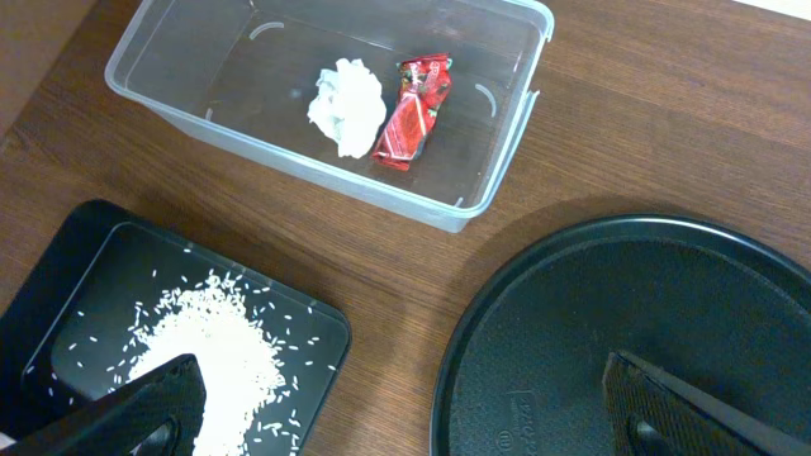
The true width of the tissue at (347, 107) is 0.068 m.
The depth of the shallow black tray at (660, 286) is 0.352 m.
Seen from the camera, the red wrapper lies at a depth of 0.389 m.
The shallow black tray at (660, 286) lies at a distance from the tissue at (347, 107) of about 0.316 m.
